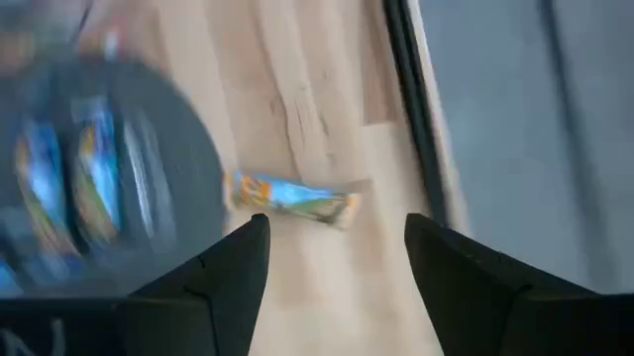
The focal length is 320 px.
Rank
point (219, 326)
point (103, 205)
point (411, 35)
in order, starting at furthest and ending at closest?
point (411, 35) → point (103, 205) → point (219, 326)

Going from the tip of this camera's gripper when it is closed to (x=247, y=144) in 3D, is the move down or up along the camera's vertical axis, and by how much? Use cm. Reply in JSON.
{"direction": "up", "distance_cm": 4.8}

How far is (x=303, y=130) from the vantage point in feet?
1.092

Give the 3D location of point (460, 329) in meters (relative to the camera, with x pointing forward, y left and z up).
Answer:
(0.077, -0.035, -0.037)

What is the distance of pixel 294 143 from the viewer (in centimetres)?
33.1

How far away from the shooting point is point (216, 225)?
31.7 cm

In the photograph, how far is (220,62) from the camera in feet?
1.047

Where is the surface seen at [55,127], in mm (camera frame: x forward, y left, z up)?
(276, 224, 41)

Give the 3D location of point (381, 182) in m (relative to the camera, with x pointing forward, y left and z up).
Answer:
(0.346, -0.071, -0.008)

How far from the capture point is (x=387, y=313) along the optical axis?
1.142ft

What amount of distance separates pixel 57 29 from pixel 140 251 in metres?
0.208

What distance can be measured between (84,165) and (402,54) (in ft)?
1.038

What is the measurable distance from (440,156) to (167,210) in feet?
0.924

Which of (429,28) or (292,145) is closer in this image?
(292,145)

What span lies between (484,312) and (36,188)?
0.331 m

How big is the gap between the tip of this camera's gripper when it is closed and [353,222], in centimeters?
23.6

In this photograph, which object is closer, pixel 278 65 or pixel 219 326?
pixel 219 326

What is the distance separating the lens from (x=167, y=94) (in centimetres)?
30.9

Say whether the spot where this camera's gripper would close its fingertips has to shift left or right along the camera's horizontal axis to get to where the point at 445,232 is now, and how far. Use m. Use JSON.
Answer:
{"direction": "right", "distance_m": 0.026}

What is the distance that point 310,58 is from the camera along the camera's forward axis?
0.334m

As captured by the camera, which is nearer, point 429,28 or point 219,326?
point 219,326

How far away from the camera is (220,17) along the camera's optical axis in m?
0.319

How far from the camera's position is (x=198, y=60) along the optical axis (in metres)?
0.316

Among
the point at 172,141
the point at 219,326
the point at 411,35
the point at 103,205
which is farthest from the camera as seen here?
the point at 411,35

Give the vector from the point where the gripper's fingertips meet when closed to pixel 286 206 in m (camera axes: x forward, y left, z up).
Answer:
(0.198, 0.037, -0.011)

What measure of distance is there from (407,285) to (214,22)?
1.114 feet

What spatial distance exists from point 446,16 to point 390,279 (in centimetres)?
32.2
